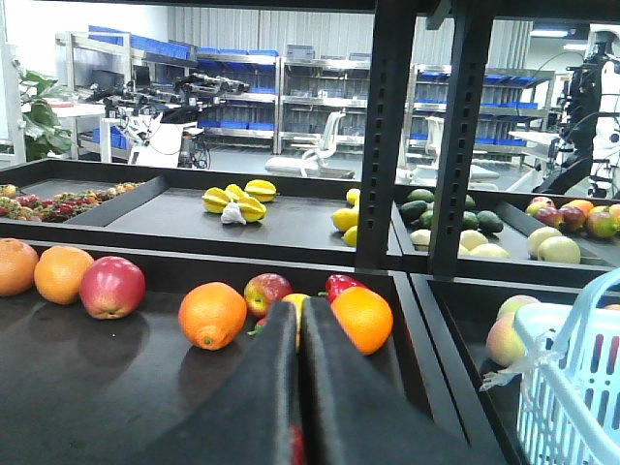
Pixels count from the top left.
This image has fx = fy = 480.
Prompt: To push the slotted basket at (569, 402) aside, should the gripper travel along the left or right part of the frame?
Response: Right

Prompt: If the gripper moved left, as seen from its wrist camera, would that carry it toward the basket handle?
Response: No

